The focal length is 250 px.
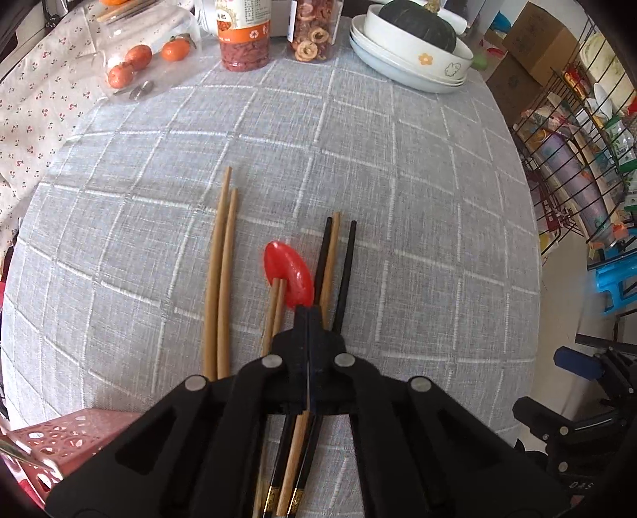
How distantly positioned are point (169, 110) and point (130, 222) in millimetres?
125

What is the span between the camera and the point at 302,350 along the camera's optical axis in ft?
0.292

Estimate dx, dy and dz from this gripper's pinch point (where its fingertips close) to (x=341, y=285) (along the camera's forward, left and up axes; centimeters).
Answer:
(2.8, -2.3, 1.2)

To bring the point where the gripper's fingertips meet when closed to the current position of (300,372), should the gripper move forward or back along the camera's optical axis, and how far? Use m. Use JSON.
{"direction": "back", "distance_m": 0.052}

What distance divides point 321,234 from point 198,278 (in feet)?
0.291

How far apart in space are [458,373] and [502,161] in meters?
0.259

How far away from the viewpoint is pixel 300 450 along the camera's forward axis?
120 millimetres

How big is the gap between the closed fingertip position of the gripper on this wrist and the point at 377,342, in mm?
57

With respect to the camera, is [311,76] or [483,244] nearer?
[483,244]

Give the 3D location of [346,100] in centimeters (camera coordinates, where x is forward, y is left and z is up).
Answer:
(21.2, -3.9, 15.3)

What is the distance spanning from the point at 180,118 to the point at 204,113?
23mm

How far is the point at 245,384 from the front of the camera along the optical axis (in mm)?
69

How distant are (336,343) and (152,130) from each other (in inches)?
9.36

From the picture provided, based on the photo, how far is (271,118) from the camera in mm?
193

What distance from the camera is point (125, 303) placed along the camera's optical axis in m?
0.136

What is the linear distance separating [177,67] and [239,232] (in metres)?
0.256

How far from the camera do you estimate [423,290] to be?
0.542 ft

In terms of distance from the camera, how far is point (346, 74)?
0.228 meters

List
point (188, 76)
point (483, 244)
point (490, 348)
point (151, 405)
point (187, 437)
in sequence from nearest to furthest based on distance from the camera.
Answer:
point (187, 437) < point (151, 405) < point (490, 348) < point (483, 244) < point (188, 76)

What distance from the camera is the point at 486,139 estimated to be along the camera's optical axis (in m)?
0.232

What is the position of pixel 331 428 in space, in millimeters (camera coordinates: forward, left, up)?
(130, -16, -117)

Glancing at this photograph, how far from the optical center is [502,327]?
163 mm

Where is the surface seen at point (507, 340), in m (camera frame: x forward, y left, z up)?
(0.160, -0.186, -0.083)

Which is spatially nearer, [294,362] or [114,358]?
[294,362]

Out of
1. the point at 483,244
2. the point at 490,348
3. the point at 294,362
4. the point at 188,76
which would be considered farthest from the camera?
the point at 188,76

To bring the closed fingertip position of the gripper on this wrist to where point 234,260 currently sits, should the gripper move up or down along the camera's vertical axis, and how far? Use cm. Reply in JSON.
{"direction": "up", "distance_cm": 2.9}

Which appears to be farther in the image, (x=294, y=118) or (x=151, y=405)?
(x=294, y=118)
